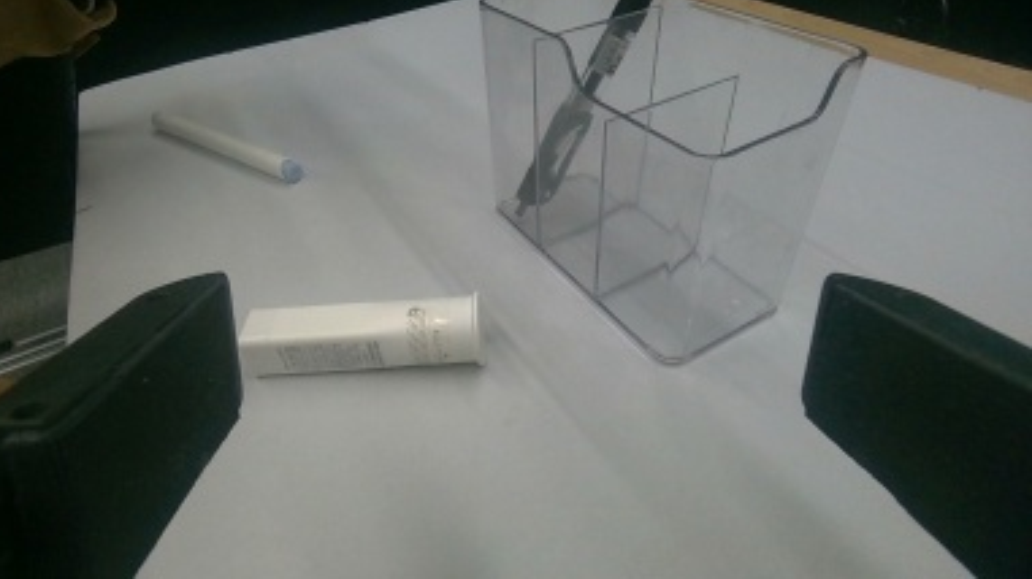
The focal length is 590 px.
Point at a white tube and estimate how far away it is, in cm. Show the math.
Location: (388, 334)
Edge pixels: (358, 305), (361, 369)
Apparent span = sqrt((361 - 358)**2 + (369 - 305)**2) = 64 px
Physical span ~ 2.4 cm
Distance = focal length * physical span / apparent span = 590 * 2.4 / 64 = 22.1 cm
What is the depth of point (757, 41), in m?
0.20
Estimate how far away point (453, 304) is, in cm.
21.1
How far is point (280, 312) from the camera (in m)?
0.22
